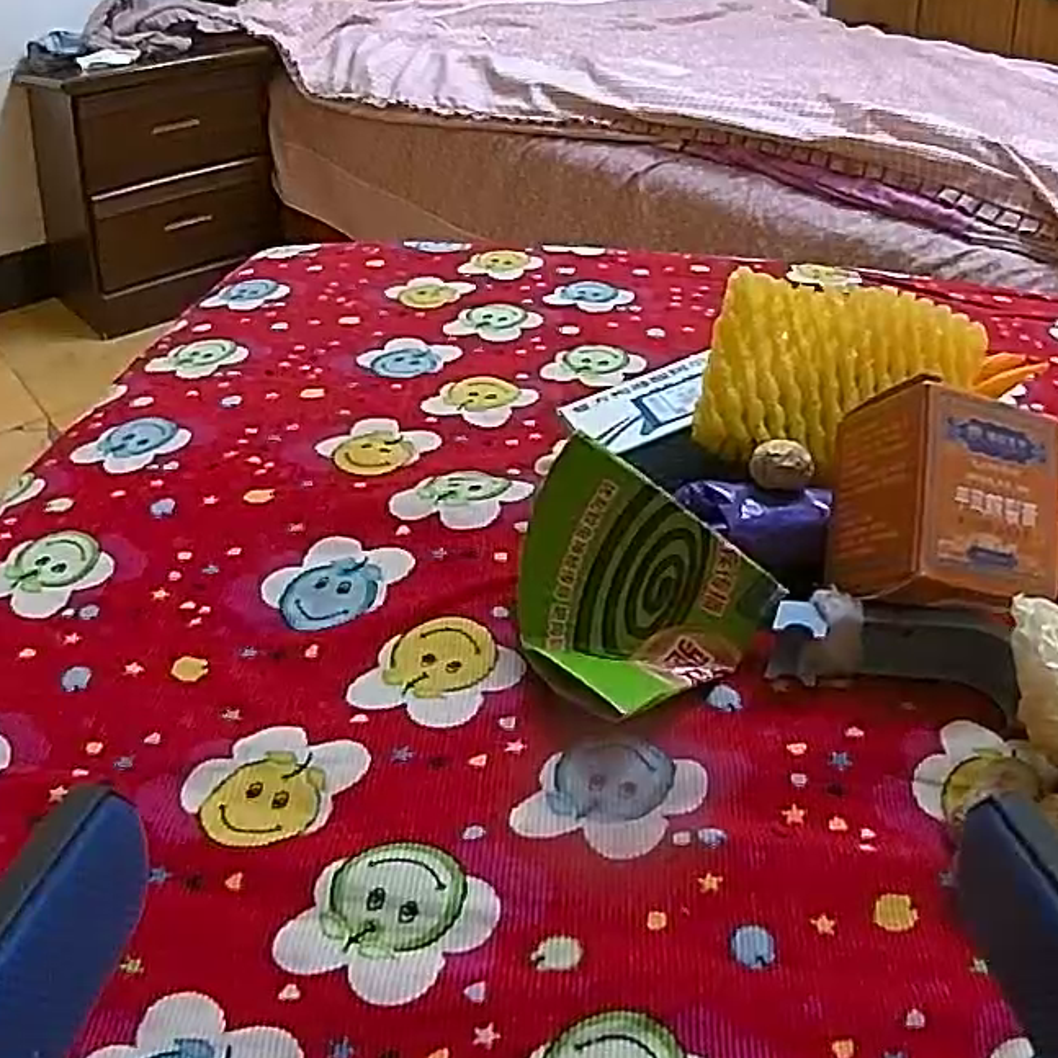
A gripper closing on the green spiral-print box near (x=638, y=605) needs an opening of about 6.0cm.
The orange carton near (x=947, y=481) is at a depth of 21.8cm.
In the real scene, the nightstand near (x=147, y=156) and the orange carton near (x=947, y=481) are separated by 178.7cm, point to point.
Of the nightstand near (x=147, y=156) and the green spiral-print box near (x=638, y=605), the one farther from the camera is the nightstand.
